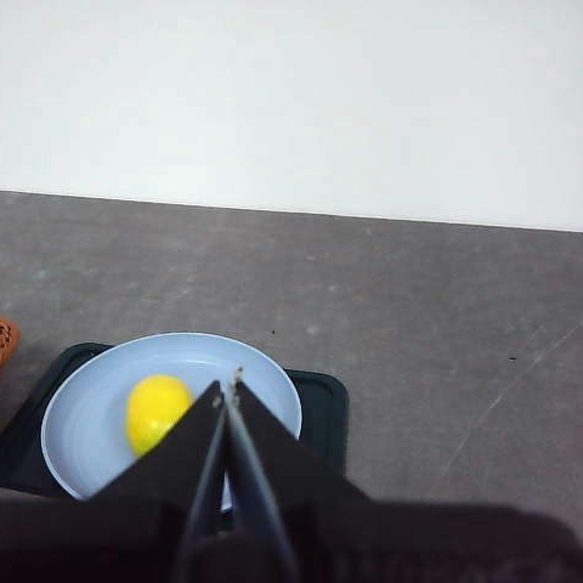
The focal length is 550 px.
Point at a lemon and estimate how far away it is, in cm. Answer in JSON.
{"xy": [158, 401], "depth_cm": 39.5}
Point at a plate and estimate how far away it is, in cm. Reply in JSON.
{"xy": [88, 452], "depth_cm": 42.1}
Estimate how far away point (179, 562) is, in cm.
7.4
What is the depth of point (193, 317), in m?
0.587
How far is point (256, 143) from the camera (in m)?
0.764
